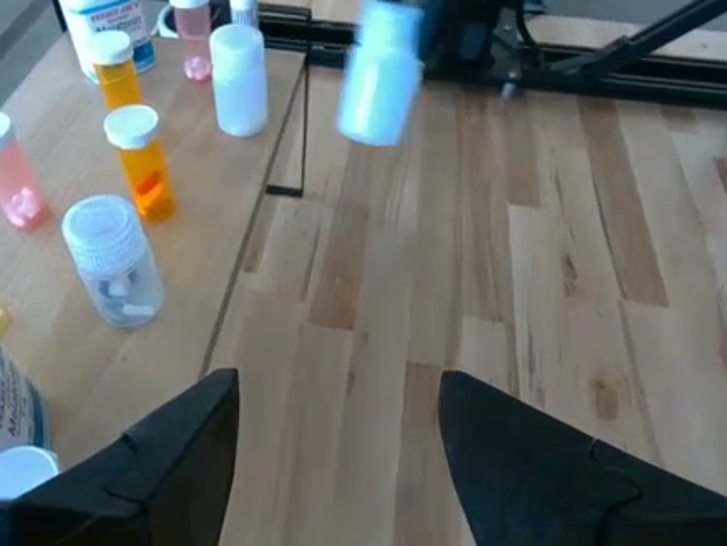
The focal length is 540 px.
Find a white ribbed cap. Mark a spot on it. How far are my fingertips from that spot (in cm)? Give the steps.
Where the fingertips would meet: at (350, 397), depth ≈ 11.0 cm
White ribbed cap: at (103, 233), depth ≈ 22.7 cm
Forward = object depth − fingertip depth = 22.7 − 11.0 = 11.7 cm
Right of the fingertips ≈ -9.3 cm
Down from the fingertips ≈ -4.9 cm
Distance = √(forward² + right² + down²) = √(11.7² + (-9.3)² + (-4.9)²) = 15.7 cm
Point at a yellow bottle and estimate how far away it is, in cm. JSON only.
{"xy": [133, 121], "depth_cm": 27.1}
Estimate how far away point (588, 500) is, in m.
0.062
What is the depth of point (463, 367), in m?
0.426
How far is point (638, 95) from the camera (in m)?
0.626
